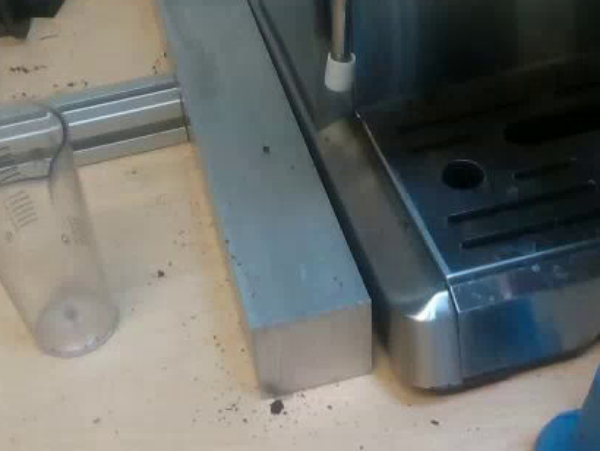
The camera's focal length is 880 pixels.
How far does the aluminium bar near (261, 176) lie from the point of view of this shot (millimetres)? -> 415
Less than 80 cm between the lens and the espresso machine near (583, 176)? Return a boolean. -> true
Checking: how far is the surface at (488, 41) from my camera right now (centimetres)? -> 43
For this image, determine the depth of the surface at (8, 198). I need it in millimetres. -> 341
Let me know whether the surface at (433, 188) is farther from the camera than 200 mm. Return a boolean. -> true
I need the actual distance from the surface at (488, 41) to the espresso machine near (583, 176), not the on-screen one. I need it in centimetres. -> 8
